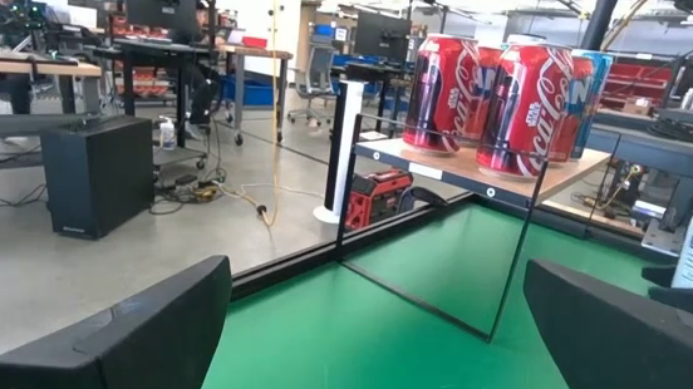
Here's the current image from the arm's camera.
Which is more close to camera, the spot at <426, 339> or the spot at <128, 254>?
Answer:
spot at <426, 339>
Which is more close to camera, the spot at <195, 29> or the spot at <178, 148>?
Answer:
spot at <195, 29>
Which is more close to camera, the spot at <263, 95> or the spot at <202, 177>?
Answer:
spot at <202, 177>
